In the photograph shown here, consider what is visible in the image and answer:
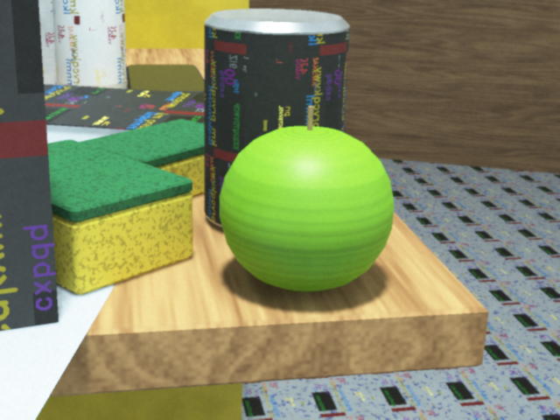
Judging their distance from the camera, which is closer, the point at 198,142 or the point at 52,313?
the point at 52,313

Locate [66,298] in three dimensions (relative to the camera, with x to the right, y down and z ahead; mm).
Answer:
(-91, 38, 354)

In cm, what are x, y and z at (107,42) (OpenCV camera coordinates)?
(-15.0, -14.6, 72.2)

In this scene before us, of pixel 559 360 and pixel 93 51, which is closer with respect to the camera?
pixel 93 51

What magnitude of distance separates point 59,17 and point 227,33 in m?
0.366

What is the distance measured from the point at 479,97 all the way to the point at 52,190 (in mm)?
3327

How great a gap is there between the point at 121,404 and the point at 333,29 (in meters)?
0.925

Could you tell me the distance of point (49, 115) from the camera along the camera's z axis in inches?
23.06

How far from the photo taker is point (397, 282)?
382mm

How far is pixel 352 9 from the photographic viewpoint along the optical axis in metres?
3.523

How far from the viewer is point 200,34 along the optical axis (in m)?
1.057

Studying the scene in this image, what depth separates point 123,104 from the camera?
0.626 m

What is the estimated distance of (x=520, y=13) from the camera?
11.097ft

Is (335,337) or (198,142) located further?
(198,142)

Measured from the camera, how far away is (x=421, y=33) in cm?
349.2

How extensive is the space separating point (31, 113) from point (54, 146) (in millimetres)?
137

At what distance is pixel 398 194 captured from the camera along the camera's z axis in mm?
3206

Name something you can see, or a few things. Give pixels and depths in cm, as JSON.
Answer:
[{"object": "phone", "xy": [165, 78], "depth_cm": 81.1}]
